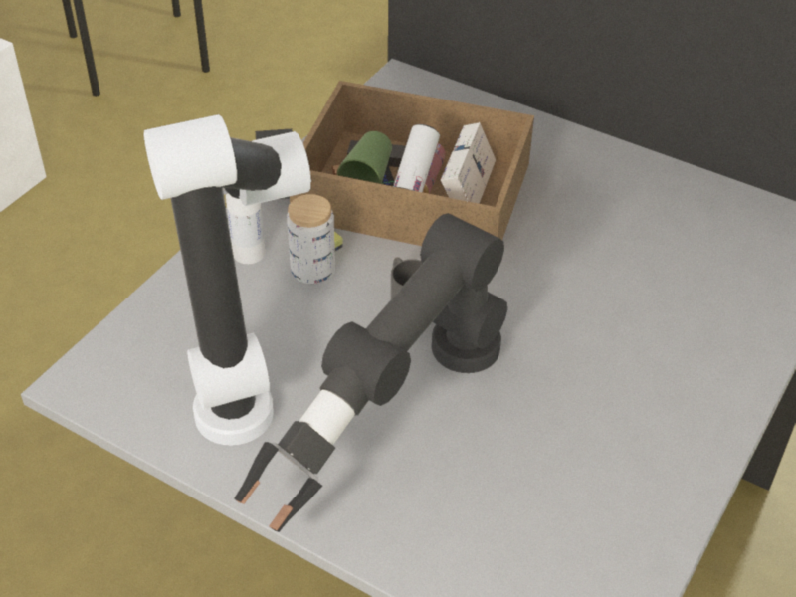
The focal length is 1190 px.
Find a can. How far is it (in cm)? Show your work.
Pixel: (417, 158)
Endpoints: (407, 189), (427, 126)
Span in pixels = √((427 − 407)² + (189 − 126)²) = 66 px
Actual span ≈ 12.7 cm
Depth = focal length × actual span ÷ span in pixels = 1190 × 12.7 ÷ 66 = 229.0 cm
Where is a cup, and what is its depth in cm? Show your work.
Pixel: (369, 153)
Endpoints: (351, 151), (387, 162)
Span in pixels = √((387 − 351)² + (162 − 151)²) = 38 px
Actual span ≈ 7.2 cm
Depth = focal length × actual span ÷ span in pixels = 1190 × 7.2 ÷ 38 = 225.5 cm
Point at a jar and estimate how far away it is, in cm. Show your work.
Pixel: (310, 239)
Endpoints: (288, 239), (333, 238)
Span in pixels = √((333 − 288)² + (239 − 238)²) = 45 px
Actual span ≈ 7.8 cm
Depth = focal length × actual span ÷ span in pixels = 1190 × 7.8 ÷ 45 = 206.3 cm
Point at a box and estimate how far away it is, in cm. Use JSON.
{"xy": [469, 165], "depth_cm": 225.7}
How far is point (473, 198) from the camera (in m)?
2.257
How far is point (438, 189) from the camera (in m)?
2.329
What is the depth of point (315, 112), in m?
3.925
